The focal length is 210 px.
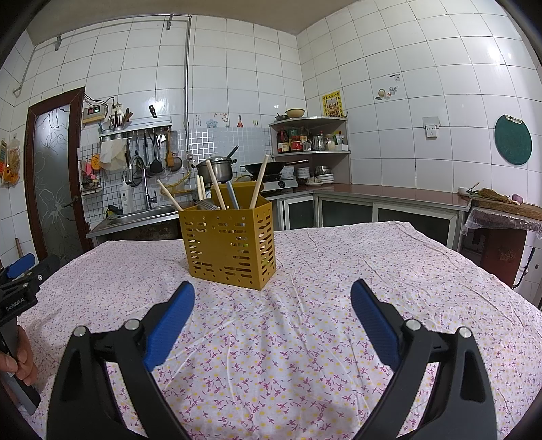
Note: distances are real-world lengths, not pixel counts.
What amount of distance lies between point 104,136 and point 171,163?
60.9cm

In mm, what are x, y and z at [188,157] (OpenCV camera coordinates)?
(-648, -491, 1507)

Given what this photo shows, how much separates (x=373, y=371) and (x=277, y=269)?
0.861ft

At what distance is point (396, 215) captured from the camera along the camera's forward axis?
1.043 m

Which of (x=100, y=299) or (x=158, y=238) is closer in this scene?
(x=100, y=299)

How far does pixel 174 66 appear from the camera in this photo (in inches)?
52.65

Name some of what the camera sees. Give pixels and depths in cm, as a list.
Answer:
- yellow perforated utensil holder [229,242]: 32.4 cm
- white floral cloth [322,339]: 20.4 cm

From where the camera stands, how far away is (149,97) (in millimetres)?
1297

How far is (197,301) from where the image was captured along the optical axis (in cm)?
29.2

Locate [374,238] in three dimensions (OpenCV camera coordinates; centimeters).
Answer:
(26.1, 4.6, 48.4)

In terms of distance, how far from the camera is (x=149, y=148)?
4.387 feet

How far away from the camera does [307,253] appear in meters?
0.445

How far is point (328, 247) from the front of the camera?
465 millimetres

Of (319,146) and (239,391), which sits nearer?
(239,391)

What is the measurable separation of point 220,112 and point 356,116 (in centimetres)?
125.2

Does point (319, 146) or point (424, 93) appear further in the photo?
point (319, 146)

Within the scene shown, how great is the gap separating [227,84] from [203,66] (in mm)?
305

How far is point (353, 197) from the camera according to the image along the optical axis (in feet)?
4.174
